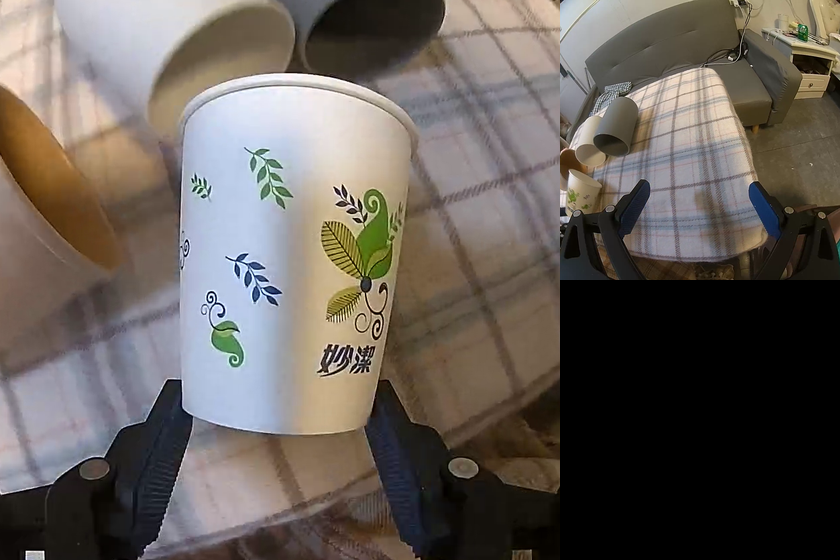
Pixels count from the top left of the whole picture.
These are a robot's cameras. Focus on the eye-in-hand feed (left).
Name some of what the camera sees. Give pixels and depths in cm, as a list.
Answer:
- plaid-covered table (527, 203): 17.1 cm

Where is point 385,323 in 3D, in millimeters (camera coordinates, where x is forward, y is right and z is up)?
(102, 27, -11)

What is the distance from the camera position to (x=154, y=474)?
0.081 metres

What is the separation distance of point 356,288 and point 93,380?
11.4 centimetres

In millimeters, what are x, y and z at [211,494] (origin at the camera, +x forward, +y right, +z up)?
(142, -26, -82)

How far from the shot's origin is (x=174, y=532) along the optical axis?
138mm

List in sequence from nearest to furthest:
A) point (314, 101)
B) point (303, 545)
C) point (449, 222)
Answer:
1. point (314, 101)
2. point (303, 545)
3. point (449, 222)

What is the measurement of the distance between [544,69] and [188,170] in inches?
9.15

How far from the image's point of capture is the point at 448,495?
0.232ft

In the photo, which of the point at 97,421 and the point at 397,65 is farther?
the point at 397,65

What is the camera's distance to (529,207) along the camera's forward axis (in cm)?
17.1

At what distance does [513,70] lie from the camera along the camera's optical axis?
0.190 meters

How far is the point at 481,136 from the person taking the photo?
0.178 metres

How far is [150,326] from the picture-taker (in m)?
0.155

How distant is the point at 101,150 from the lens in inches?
6.69

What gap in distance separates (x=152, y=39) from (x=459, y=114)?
147 millimetres

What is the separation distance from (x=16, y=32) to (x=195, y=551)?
302 mm

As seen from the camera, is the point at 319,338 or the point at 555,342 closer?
the point at 319,338
